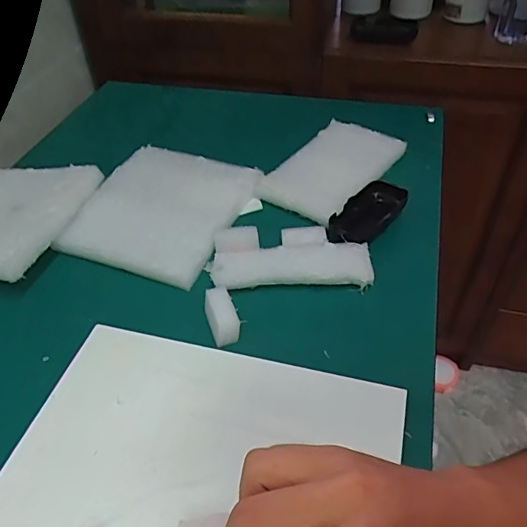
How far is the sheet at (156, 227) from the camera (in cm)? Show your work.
Edge pixels: (53, 248), (261, 173)
Physical size ≈ 27.5 cm
Size in pixels = √((261 - 53)² + (248 - 173)²) = 221 px
Focal length ≈ 490 px
Depth = focal length · physical size / size in pixels = 490 · 27.5 / 221 = 61.0 cm
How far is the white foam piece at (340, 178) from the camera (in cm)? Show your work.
Edge pixels: (256, 194), (406, 143)
Physical size ≈ 21.2 cm
Size in pixels = √((406 - 256)² + (194 - 143)²) = 158 px
Depth = focal length · physical size / size in pixels = 490 · 21.2 / 158 = 65.7 cm
